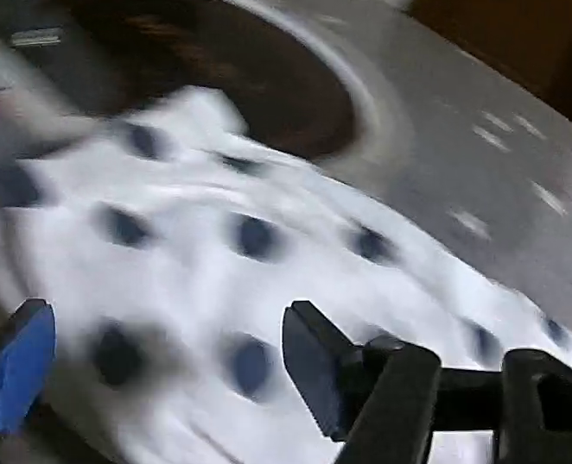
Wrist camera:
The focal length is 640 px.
Q: Work out how much farther the spot at column 172, row 0 lies from the camera than the spot at column 385, row 440 does. Answer in m.
A: 0.388m more distance.
Q: How far away does the spot at column 340, row 228 sit from the point where this was shot (m)?
A: The depth is 0.250m.
Q: What depth does the camera see the spot at column 111, row 49 at (m)?
A: About 0.374m.
